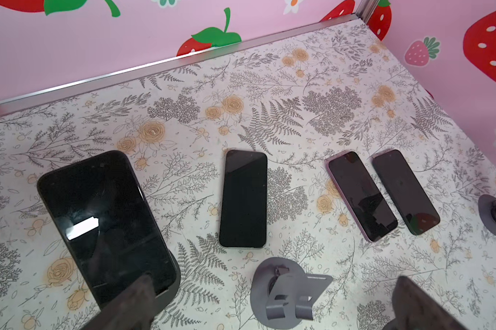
The side offset from the fingertips to the dark phone at [243, 209] works out to 2 inches left.
The approach-axis offset between the TCP and the dark phone at [243, 209] is 9 inches.
